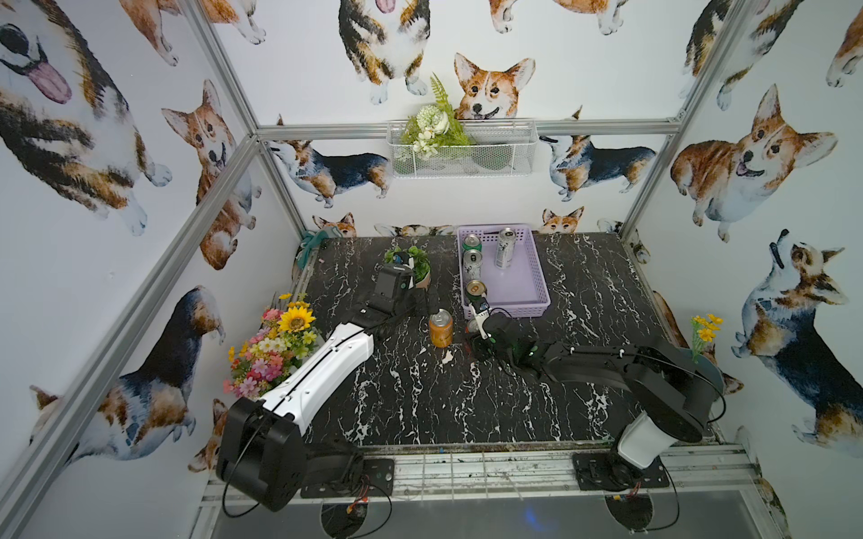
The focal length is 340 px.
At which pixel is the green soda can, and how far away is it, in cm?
(471, 241), 107.4 cm
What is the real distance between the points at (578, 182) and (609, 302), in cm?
40.6
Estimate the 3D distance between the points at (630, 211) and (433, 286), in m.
0.85
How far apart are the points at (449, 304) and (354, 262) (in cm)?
37.8
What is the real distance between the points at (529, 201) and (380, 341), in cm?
80.2
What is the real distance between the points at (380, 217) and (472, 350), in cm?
62.6
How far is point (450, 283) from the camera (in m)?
1.11
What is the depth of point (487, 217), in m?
1.23
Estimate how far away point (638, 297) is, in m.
1.08
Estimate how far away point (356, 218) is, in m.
1.22
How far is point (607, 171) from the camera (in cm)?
109.4
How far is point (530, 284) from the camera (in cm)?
110.9
